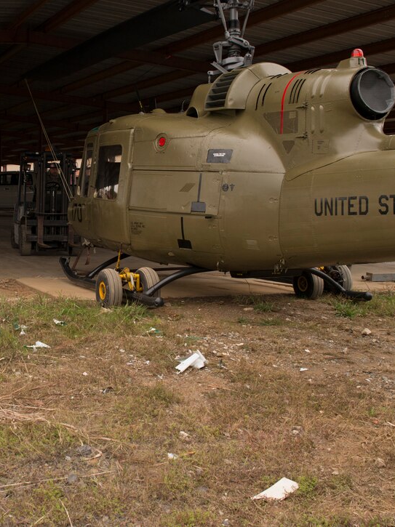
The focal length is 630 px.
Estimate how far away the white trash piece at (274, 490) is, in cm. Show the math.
Endpoints: (253, 499), (286, 478)
Actual size: about 20.4 cm
Size in pixels = sqrt((286 - 253)^2 + (499 - 478)^2) = 39 px
Distance from the camera = focal length * actual size / size in pixels = 630 * 20.4 / 39 = 329.5 cm
